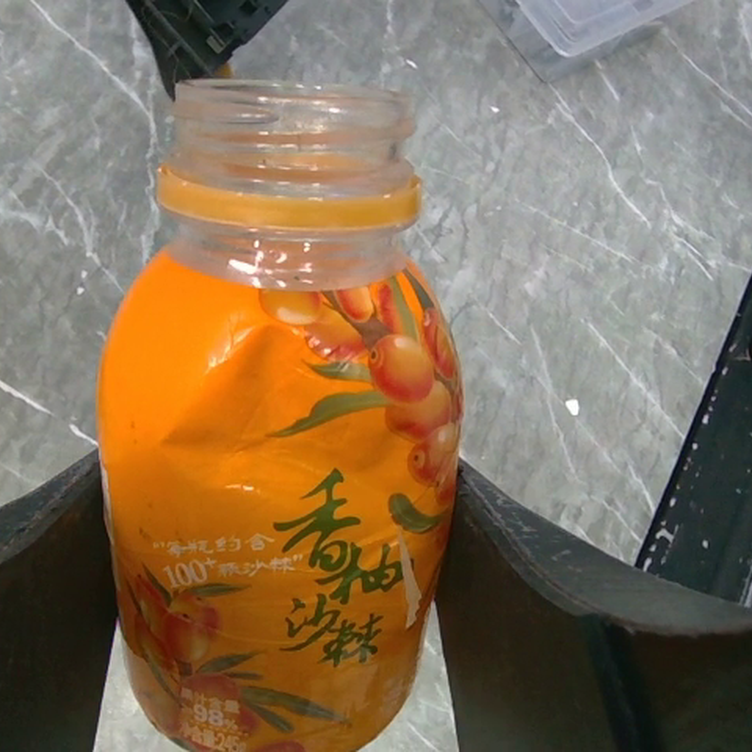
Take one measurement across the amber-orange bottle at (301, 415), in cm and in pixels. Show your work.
Real size ≈ 5.7 cm
Opposite edges: (97, 415), (462, 415)
Size in the image = 462 − 97 = 365 px
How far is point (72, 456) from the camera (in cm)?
36.9
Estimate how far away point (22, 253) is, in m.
0.399
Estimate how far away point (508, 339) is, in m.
0.425
